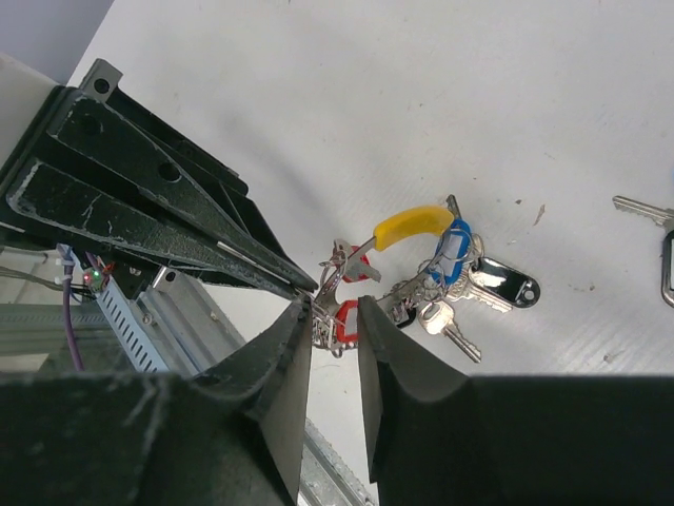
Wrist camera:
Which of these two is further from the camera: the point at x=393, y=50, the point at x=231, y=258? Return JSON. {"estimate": "point at x=393, y=50"}
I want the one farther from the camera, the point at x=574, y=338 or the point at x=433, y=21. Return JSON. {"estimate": "point at x=433, y=21"}
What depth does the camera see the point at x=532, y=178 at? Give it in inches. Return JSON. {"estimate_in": 11.1}
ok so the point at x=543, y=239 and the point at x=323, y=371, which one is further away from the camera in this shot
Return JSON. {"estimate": "point at x=323, y=371"}
